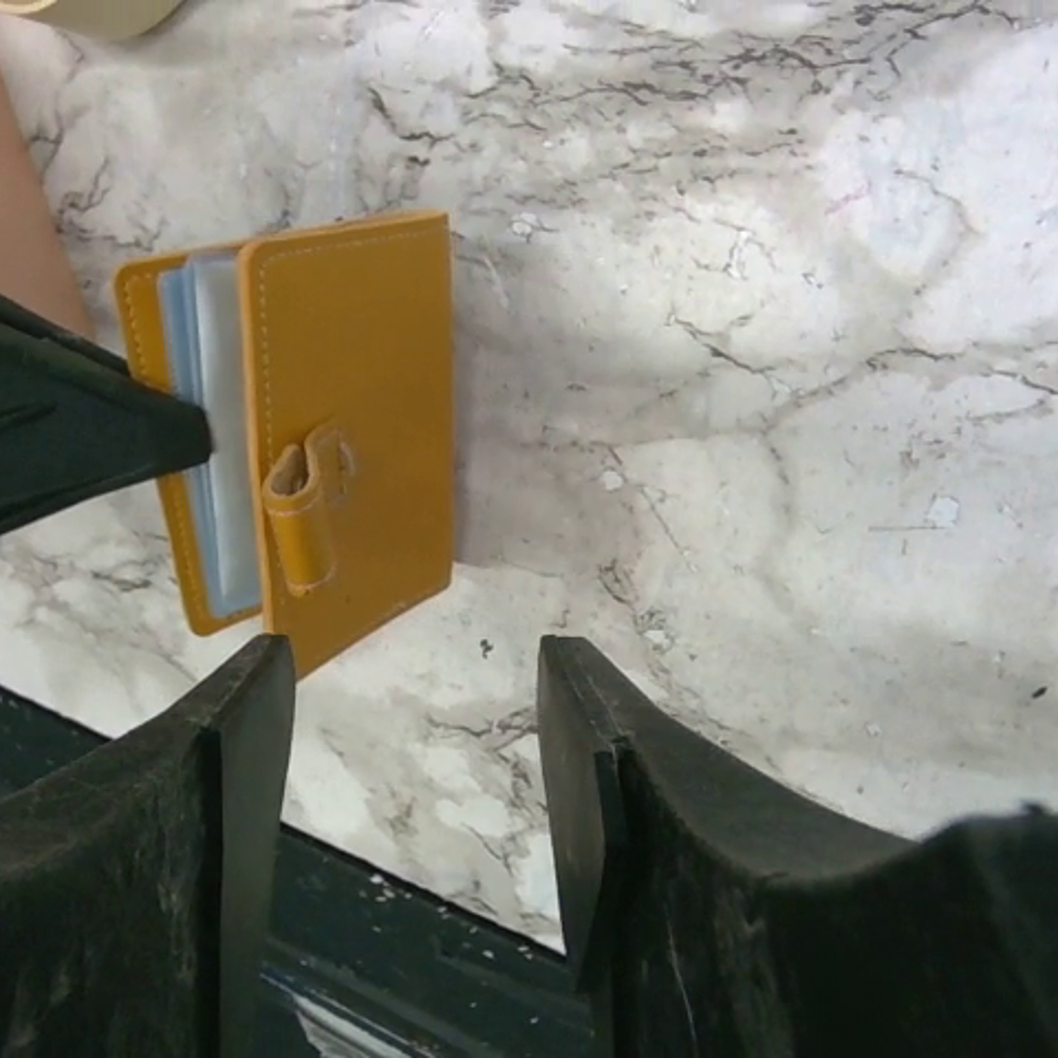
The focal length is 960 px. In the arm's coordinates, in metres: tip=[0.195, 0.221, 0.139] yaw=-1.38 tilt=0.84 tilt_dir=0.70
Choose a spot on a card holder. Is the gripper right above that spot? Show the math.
Card holder: at (287, 329)
Spot straight below the gripper: (655, 533)
Offset right in the picture ≈ -0.054 m
Offset up in the picture ≈ 0.052 m
Picture right, in the arm's axes = (cos(yaw), sin(yaw)) = (cos(-1.38), sin(-1.38)) = (0.190, -0.982)
Picture up, in the arm's axes = (-sin(yaw), cos(yaw)) = (0.982, 0.190)
Move = offset right * picture right + offset up * picture up = -0.054 * (0.190, -0.982) + 0.052 * (0.982, 0.190) = (0.041, 0.063) m
New position = tip + move = (0.195, 0.221) + (0.041, 0.063) = (0.236, 0.284) m
Distance to move = sqrt(0.041^2 + 0.063^2) = 0.075 m
Lined up (within 0.02 m)? 0.075 >= 0.02, so no
